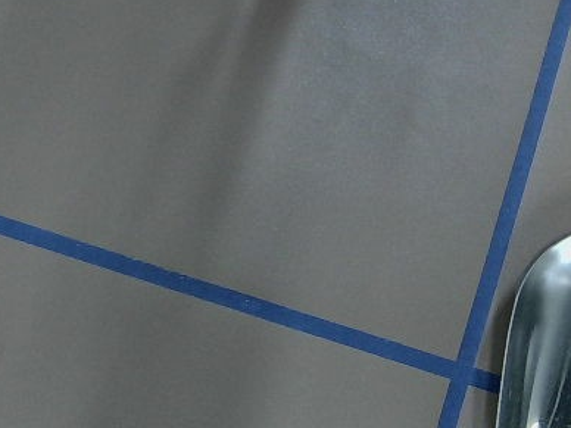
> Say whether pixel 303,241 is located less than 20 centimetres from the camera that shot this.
no
